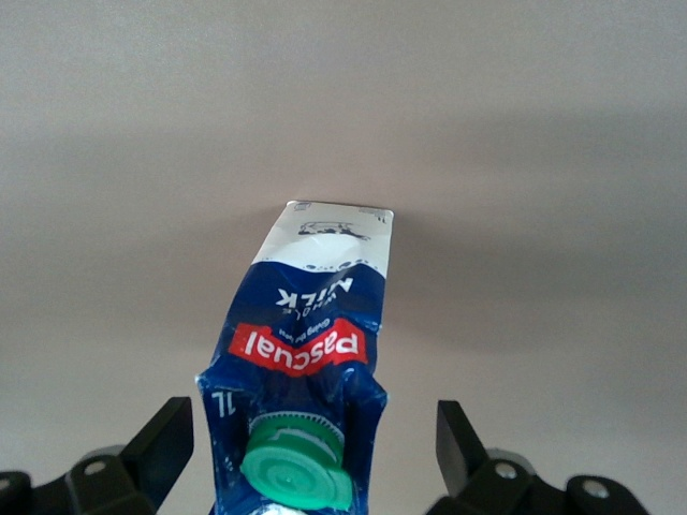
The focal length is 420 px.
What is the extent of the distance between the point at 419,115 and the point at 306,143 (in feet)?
0.246

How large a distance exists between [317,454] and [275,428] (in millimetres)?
15

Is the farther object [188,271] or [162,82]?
[188,271]

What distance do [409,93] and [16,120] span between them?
0.883 ft

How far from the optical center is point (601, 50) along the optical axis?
0.240m

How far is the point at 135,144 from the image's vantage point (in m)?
0.285

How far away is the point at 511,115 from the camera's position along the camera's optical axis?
25.8 cm

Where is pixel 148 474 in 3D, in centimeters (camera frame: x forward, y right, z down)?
(11.7, -5.6, 6.1)

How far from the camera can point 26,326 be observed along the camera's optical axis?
0.360 metres

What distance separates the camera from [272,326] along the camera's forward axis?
156 millimetres

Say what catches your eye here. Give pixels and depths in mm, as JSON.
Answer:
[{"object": "tipped blue paper milk carton", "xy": [304, 355], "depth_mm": 150}]

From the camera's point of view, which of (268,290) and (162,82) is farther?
(162,82)

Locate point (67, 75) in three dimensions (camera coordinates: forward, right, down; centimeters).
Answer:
(27.0, -18.3, -12.1)

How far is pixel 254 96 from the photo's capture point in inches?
10.46

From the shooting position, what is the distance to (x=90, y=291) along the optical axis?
33.8 centimetres

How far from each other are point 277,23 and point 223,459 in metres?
0.236

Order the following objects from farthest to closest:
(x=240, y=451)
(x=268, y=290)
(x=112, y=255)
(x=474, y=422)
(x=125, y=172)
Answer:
(x=474, y=422) > (x=112, y=255) > (x=125, y=172) > (x=268, y=290) > (x=240, y=451)

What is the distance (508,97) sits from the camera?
0.254m
